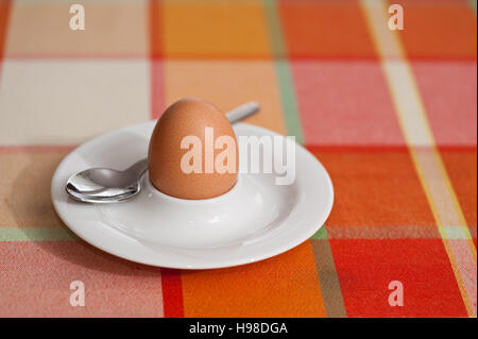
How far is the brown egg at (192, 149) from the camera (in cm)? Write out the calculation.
Opposite edges: (192, 98), (192, 200)
Physical size across the line of sight ≈ 4.7 cm
Size in the image = 200 - 98 = 102 px
Focal length ≈ 1150 px
Distance from the camera = focal length × physical size / size in the image = 1150 × 4.7 / 102 = 53.0 cm
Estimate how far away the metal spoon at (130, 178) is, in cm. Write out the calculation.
Opposite edges: (65, 190), (258, 110)
Physical size across the line of sight ≈ 10.0 cm
Size in the image = √((258 - 65)² + (190 - 110)²) = 209 px
Distance from the camera = focal length × physical size / size in the image = 1150 × 10.0 / 209 = 55.0 cm
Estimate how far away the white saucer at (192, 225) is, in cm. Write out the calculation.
Opposite edges: (50, 192), (334, 197)
Physical size across the line of sight ≈ 13.1 cm
Size in the image = √((334 - 50)² + (197 - 192)²) = 284 px
Distance from the camera = focal length × physical size / size in the image = 1150 × 13.1 / 284 = 53.0 cm
